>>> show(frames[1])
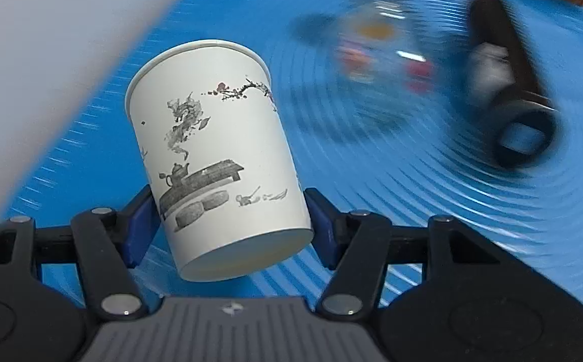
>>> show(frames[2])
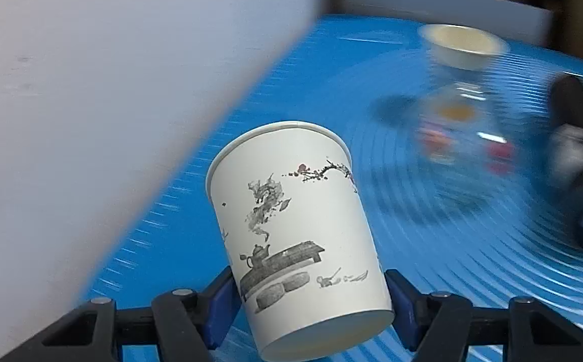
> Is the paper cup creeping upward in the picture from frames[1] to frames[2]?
no
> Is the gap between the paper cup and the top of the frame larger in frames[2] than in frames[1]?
yes
